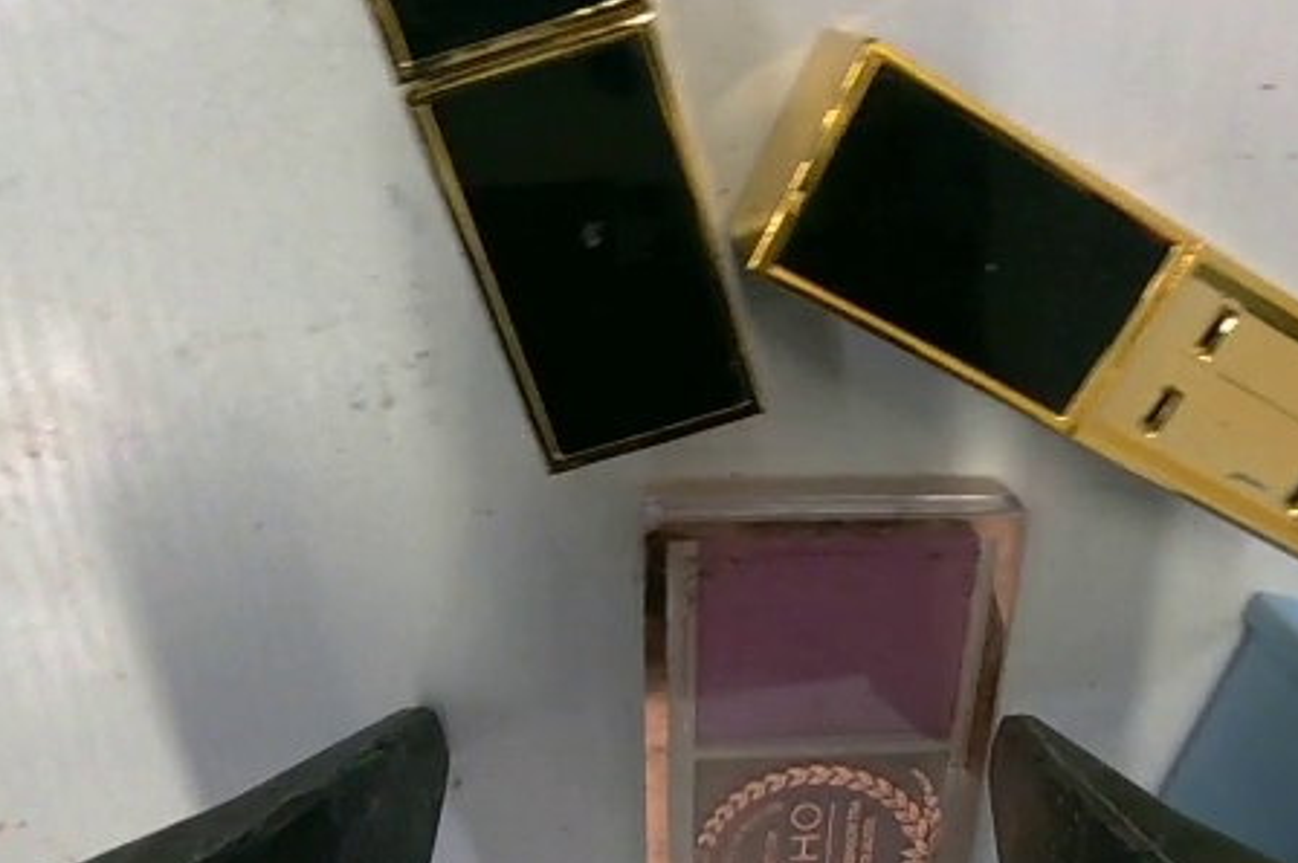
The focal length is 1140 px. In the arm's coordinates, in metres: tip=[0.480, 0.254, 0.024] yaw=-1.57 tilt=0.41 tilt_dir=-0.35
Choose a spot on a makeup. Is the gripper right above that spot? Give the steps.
Makeup: at (830, 615)
Going straight down, the gripper lands at: (711, 737)
Error right in the picture ≈ 0.015 m
Error up in the picture ≈ 0.019 m
Picture right, in the arm's axes = (cos(yaw), sin(yaw)) = (cos(-1.57), sin(-1.57)) = (0.001, -1.000)
Picture up, in the arm's axes = (-sin(yaw), cos(yaw)) = (1.000, 0.001)
Move = error right × picture right + error up × picture up = 0.015 × (0.001, -1.000) + 0.019 × (1.000, 0.001) = (0.019, -0.015) m
New position = tip + move = (0.480, 0.254) + (0.019, -0.015) = (0.499, 0.239) m
Length of the move = √(0.019² + (-0.015)²) = 0.024 m
Lined up (within 0.02 m)? 0.024 ≥ 0.02, so no
